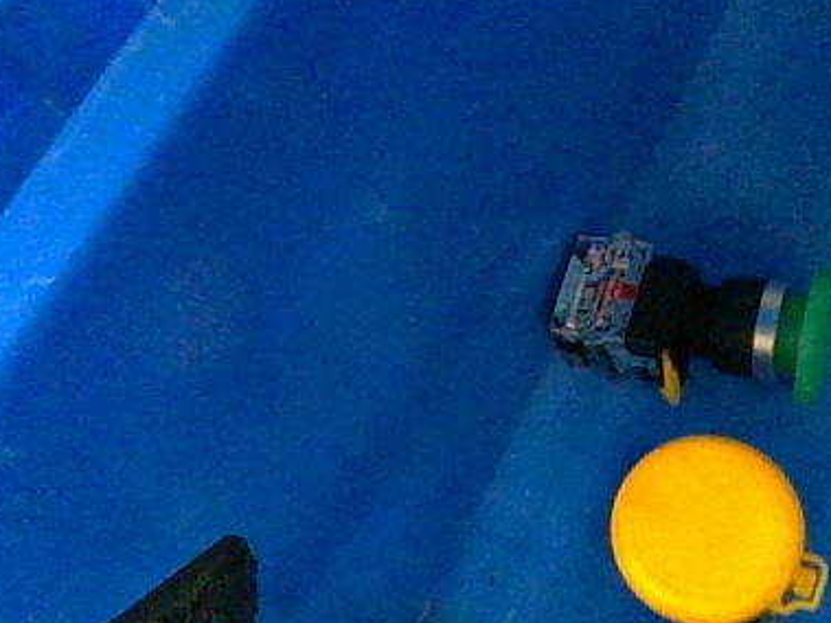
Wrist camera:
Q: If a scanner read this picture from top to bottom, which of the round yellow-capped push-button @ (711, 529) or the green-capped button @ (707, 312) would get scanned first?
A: the green-capped button
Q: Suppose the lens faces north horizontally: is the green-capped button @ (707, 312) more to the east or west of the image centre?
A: east
